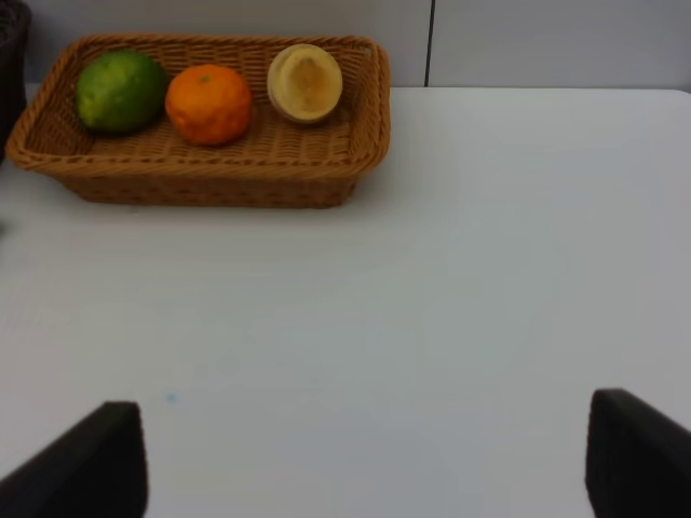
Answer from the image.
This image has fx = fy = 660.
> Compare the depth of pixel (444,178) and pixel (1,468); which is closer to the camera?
Pixel (1,468)
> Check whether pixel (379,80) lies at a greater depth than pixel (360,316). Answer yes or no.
Yes
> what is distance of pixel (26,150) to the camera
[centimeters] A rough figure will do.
54 centimeters
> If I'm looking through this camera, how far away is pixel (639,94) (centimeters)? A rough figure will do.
73 centimeters
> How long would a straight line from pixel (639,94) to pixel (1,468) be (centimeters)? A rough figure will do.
70 centimeters
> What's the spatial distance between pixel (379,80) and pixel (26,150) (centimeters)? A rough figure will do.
32 centimeters
